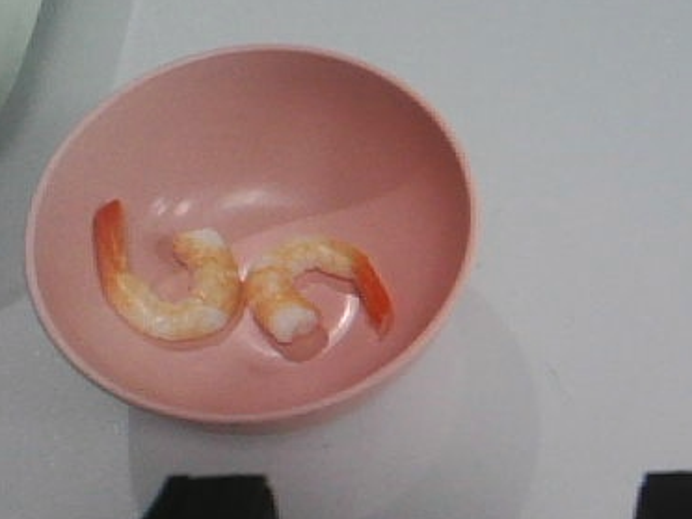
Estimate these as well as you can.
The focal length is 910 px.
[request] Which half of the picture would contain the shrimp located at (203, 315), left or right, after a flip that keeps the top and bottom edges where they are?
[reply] right
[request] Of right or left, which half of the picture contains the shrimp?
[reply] left
